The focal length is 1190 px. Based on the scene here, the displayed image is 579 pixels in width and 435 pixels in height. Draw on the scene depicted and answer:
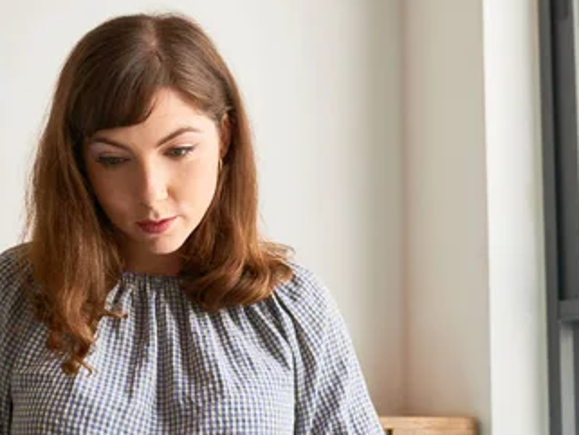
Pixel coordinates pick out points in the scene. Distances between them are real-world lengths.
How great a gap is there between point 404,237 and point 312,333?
1179mm

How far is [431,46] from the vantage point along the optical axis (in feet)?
8.09

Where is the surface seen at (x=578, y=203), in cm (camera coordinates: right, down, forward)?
(53, -3, 217)

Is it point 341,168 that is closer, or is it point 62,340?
point 62,340

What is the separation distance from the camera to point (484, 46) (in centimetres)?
227

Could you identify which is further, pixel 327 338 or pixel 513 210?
pixel 513 210

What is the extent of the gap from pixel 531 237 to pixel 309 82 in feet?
1.91

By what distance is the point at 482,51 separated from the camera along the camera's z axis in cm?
227

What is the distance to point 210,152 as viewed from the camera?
1.31m

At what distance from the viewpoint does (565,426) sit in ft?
7.03

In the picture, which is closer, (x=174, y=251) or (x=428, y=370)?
(x=174, y=251)

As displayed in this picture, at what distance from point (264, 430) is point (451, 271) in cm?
112

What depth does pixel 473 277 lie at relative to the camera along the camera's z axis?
2.25 metres

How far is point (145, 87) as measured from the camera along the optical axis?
1265 millimetres

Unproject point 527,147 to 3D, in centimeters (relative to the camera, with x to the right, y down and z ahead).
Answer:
(45, -13, 226)

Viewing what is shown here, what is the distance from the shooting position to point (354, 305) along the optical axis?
8.08ft

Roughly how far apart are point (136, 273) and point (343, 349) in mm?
257

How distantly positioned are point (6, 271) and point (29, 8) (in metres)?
1.05

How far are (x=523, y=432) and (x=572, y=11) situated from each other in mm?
784

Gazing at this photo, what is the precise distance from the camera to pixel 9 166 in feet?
7.31

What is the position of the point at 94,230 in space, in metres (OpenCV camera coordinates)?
(-0.22, 0.01, 1.32)
